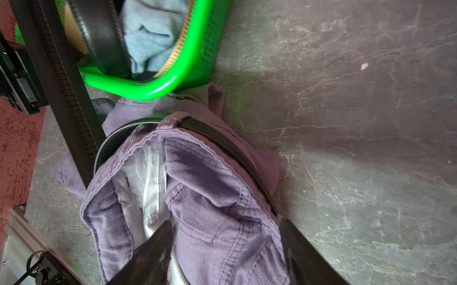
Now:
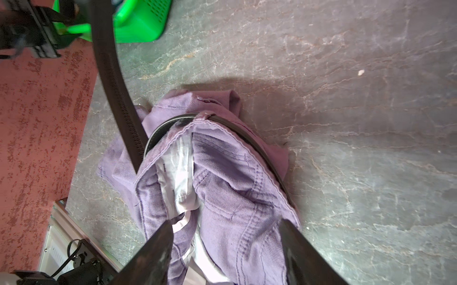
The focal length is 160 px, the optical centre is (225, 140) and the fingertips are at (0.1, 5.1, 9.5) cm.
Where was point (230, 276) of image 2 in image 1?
out of view
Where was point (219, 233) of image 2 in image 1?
[197, 260]
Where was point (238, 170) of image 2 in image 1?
[220, 181]
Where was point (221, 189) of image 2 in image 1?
[200, 207]
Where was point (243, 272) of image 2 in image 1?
out of view
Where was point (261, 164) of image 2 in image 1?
[248, 184]
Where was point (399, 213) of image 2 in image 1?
[402, 231]
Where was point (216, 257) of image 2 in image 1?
[195, 284]
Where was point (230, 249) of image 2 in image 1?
[211, 275]
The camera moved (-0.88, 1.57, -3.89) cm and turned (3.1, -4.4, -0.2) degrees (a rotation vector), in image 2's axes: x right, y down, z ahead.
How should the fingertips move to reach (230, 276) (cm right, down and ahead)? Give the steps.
Match in image 1: out of view, so can't triangulate
Depth by eye ~ 20.9 cm
Right of the camera ~ 0.7 cm
Down from the camera ~ 16.5 cm
From the fingertips = (right, down, depth) - fingertips = (0.7, 16.5, 20.9) - (0.1, 5.1, 9.5) = (0.6, 11.4, 11.4) cm
Would the fingertips close on that exact spot? no
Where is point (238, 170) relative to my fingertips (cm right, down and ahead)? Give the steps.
Match in image 1: (220, 181)
Lens distortion: small
With the camera's turn undone = (220, 181) rotated by (-3.1, 4.4, 0.2) degrees = (232, 190)
Shift in y = 190 - 170 = 20 px
Pixels from centre = 190 - 140 = 50 px
Depth = (focal length * move down - pixels from centre * move ahead) / shift = (160 * 1.57 - 50 * (-3.89)) / 20 = (251.2 - (-194.5)) / 20 = 445.7 / 20 = 22.3 cm
Right of the camera ~ 1.7 cm
Down from the camera ~ 3.8 cm
From the fingertips = (right, down, depth) - fingertips = (1.7, 3.8, 22.3) - (0.1, 5.1, 9.5) = (1.6, -1.3, 12.8) cm
Would the fingertips close on that exact spot? no
